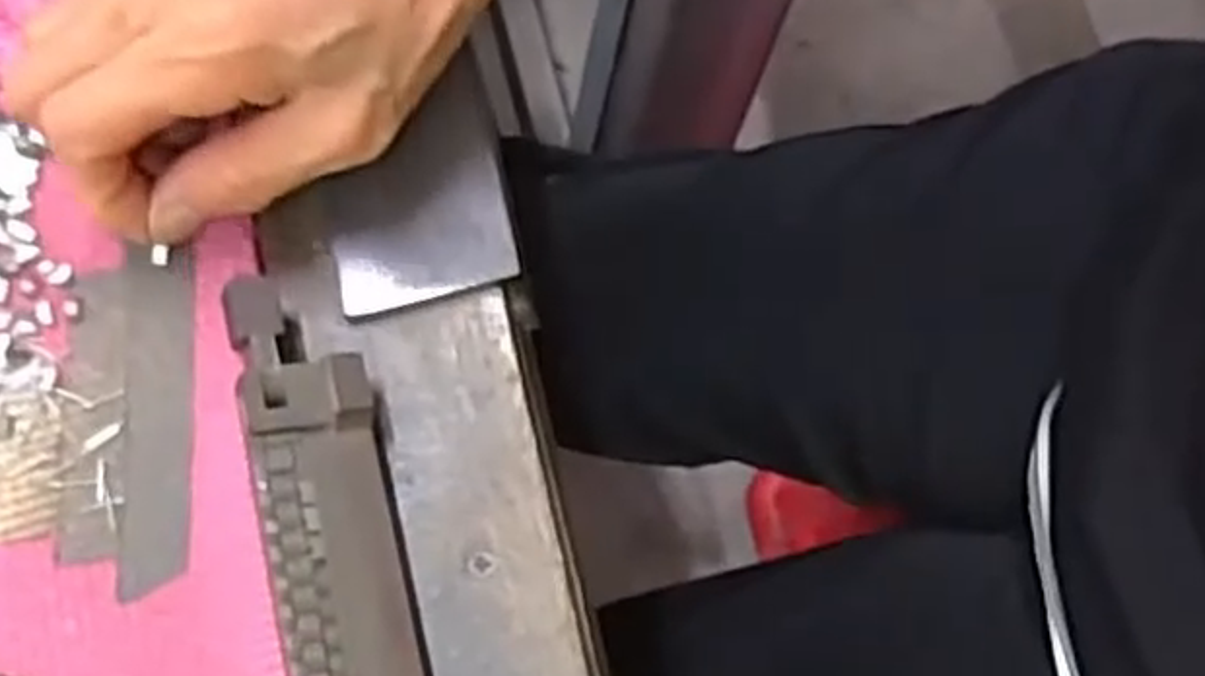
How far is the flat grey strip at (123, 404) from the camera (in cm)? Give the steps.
Edge pixels: (133, 249), (123, 603)
True size ≈ 9.4 cm
Size in the image = √((133 − 123)² + (603 − 249)²) = 354 px
Focal length ≈ 1290 px
Distance from the camera = focal length × true size / size in the image = 1290 × 9.4 / 354 = 34.3 cm
